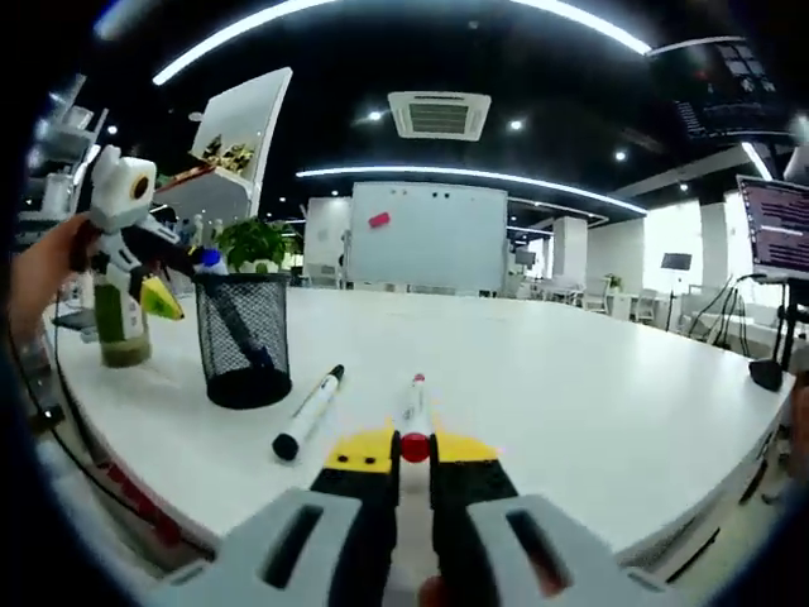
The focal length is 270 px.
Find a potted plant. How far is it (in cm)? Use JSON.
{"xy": [254, 245], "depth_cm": 83.2}
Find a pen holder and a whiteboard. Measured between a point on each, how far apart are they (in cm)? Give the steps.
Pen holder: at (240, 306), depth ~ 14.9 cm
Whiteboard: at (443, 239), depth ~ 144.2 cm
Gap in the image plane ~ 43.4 cm
Depth gap = 144.2 - 14.9 = 129.3 cm
Straight-line distance = sqrt(gap in the image plane**2 + depth gap**2) = sqrt(43.4**2 + 129.3**2) = 136.4 cm
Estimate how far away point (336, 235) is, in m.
5.028
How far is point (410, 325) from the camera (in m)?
0.506
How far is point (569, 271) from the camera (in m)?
5.579
